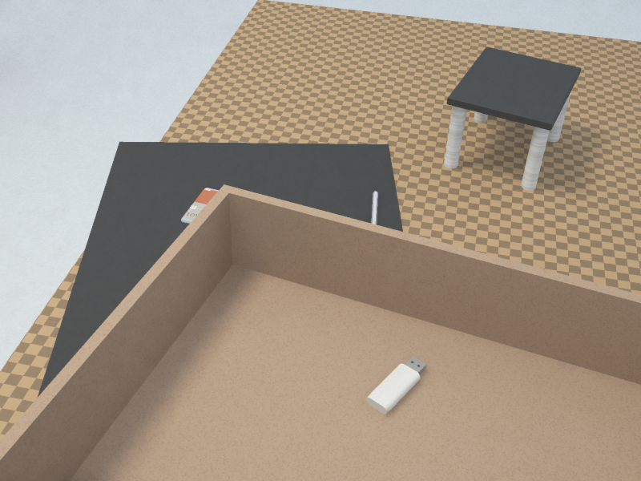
Prompt: How far back from the plug seen at [396, 385] is the point at [14, 39] along the optical axis? Answer in m.
Response: 1.779

Prompt: how far is it the point at [534, 424] to the plug seen at [396, 385]
Answer in m.
Response: 0.095

Prompt: how far apart the point at [31, 406] and the point at [14, 39]
Answer in m.
Response: 2.130

Prompt: What is the distance between the camera and the point at [360, 326]? Answer in m.
Response: 0.599

Prompt: what's the real distance the point at [360, 326] to the point at [570, 81]
Answer in m.
Response: 0.340

Prompt: Give an estimate of the distance between the point at [159, 325] and the point at [564, 99]. Answer in m.
Response: 0.425

